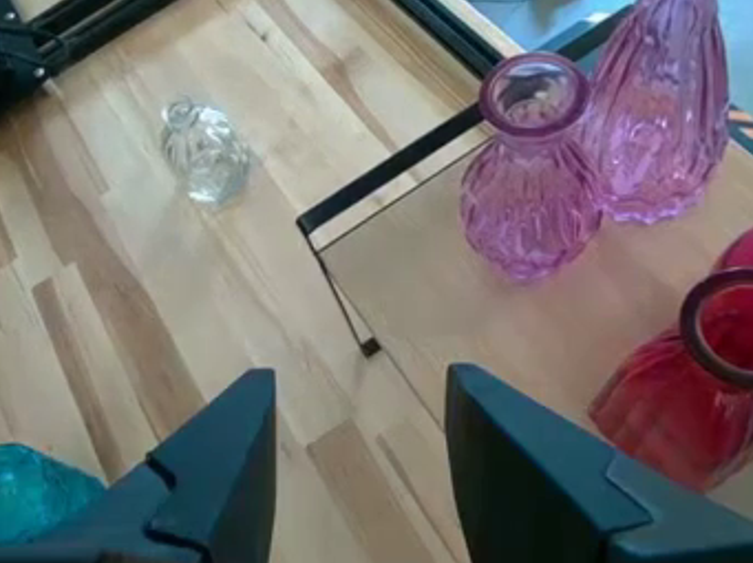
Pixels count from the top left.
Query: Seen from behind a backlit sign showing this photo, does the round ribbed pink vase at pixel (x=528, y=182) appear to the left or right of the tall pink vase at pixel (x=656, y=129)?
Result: Right
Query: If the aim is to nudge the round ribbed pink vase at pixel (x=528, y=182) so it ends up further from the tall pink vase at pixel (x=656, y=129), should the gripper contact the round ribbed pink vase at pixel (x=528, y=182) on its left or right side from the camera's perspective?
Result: Right
